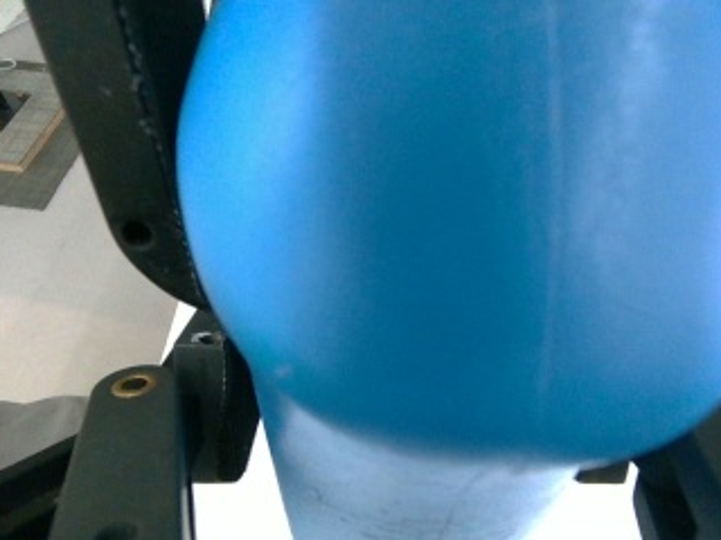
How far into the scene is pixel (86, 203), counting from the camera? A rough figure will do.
Around 49 inches
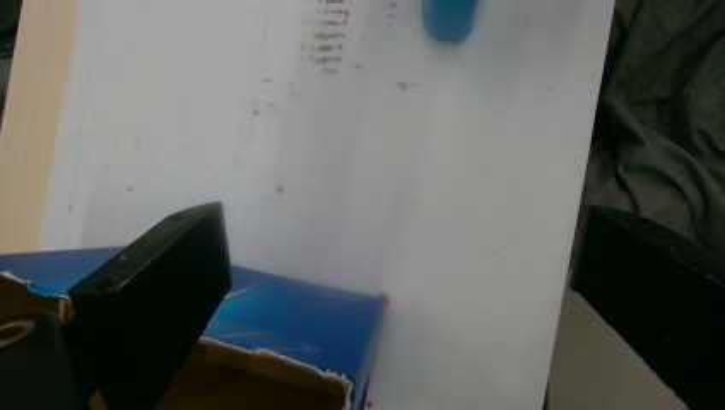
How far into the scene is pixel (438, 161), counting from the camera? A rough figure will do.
Around 13 inches
